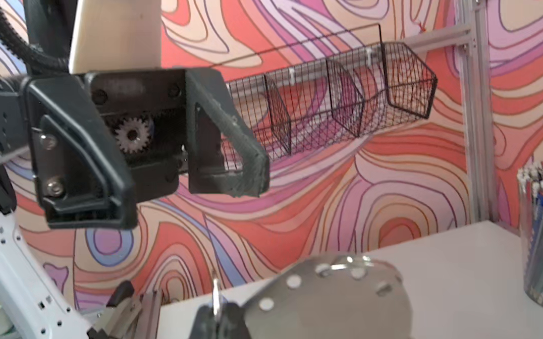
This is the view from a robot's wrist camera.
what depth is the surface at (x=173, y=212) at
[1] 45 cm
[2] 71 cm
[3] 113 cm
[2] 71 cm
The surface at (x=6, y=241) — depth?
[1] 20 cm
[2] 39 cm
[2] 39 cm
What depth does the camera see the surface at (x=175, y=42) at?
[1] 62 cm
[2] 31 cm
[1] 62 cm
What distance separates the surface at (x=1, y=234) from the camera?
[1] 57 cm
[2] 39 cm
[2] 39 cm
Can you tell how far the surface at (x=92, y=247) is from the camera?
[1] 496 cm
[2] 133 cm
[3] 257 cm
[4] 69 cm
[4] 69 cm
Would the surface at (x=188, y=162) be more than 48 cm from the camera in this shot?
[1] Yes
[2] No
[2] No
